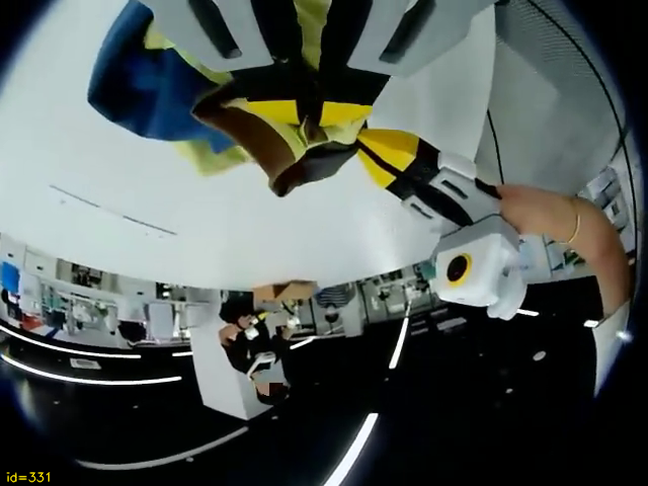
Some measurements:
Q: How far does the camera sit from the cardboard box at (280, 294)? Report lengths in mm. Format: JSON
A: {"result_mm": 1126}
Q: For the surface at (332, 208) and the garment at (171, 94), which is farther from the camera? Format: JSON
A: {"result": "surface at (332, 208)"}
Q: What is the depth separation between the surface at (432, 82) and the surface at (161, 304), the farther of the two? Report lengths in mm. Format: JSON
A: {"result_mm": 1642}
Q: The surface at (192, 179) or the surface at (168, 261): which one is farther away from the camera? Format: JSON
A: {"result": "surface at (168, 261)"}
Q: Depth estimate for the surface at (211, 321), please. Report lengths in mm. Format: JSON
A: {"result_mm": 2526}
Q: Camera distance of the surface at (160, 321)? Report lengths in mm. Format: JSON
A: {"result_mm": 1709}
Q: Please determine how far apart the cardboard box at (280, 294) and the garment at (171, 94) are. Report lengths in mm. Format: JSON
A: {"result_mm": 1131}
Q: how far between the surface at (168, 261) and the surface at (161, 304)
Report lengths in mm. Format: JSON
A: {"result_mm": 1943}
